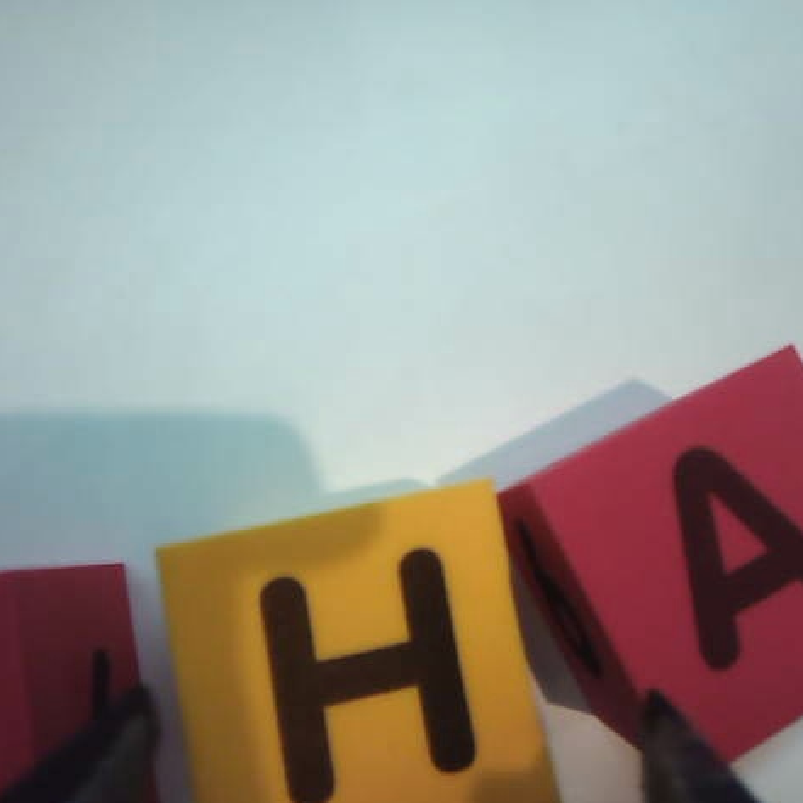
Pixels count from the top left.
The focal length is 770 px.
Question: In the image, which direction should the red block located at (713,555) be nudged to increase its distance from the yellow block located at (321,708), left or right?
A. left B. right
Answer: B. right

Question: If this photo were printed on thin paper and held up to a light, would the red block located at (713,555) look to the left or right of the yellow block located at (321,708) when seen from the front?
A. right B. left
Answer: A. right

